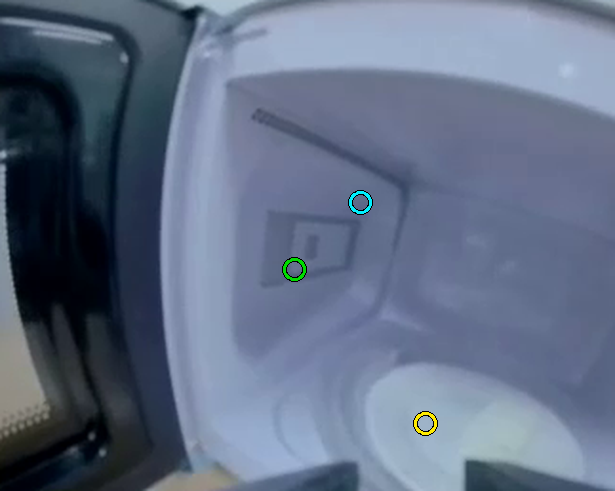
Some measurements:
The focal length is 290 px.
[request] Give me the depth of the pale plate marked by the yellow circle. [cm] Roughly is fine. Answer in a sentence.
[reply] From where the picture was taken, the pale plate marked by the yellow circle is about 14 centimetres away.
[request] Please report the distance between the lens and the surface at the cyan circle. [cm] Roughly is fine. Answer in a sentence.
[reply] The z-distance from the camera to the surface at the cyan circle is 29 centimetres.
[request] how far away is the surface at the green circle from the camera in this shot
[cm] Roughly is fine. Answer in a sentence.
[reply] In this image, the depth of the surface at the green circle is roughly 24 centimetres.
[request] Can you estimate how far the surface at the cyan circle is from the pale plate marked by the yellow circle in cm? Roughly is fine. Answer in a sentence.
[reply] Going straight from the pale plate marked by the yellow circle to the surface at the cyan circle covers 21 centimetres.
